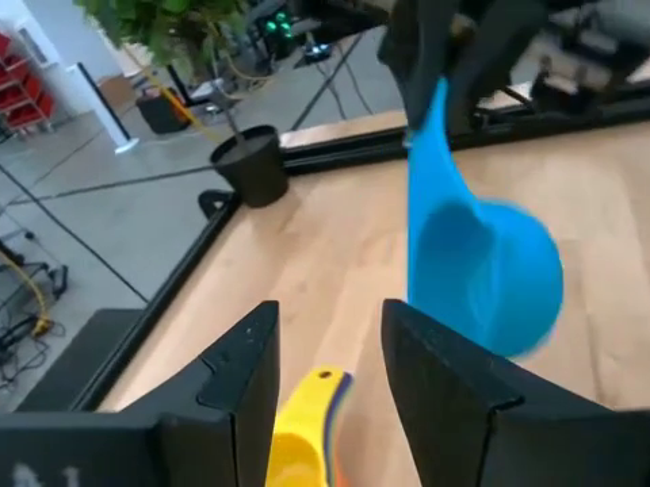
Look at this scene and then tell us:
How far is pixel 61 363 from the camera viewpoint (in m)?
2.043

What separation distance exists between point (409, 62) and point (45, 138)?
6513mm

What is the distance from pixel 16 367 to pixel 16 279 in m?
0.909

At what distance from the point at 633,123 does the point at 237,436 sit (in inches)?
25.91

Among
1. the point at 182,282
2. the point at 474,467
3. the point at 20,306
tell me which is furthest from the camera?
the point at 20,306

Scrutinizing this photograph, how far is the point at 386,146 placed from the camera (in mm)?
706

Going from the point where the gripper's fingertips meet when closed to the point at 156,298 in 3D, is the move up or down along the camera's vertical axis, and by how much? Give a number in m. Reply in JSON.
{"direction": "down", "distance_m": 0.057}

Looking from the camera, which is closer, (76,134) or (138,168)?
(138,168)

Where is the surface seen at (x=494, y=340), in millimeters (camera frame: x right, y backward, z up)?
(60, -160, -34)

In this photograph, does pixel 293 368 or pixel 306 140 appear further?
pixel 306 140

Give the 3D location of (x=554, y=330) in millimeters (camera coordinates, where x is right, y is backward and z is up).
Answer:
(193, -384, -74)

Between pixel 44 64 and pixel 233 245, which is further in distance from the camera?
pixel 44 64

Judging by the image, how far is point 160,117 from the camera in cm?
421.7

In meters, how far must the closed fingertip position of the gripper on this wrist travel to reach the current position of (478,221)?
0.086

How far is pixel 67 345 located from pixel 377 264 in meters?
2.196

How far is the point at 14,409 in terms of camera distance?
6.244 ft

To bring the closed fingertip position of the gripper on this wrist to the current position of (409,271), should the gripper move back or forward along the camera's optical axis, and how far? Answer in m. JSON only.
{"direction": "forward", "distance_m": 0.077}

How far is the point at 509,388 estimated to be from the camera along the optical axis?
6.4 cm

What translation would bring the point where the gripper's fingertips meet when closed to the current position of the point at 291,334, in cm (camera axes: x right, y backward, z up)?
(-3.9, -37.5, -8.1)

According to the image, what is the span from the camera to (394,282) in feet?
1.621

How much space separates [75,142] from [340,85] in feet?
11.595

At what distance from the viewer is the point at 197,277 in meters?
0.637

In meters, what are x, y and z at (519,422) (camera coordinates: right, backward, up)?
(0.023, -0.054, -0.022)

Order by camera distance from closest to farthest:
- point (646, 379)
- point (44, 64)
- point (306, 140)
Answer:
point (646, 379) → point (306, 140) → point (44, 64)

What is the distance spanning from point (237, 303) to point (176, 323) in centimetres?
9.0

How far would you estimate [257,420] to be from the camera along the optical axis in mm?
74

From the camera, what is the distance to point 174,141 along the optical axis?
4.159 meters
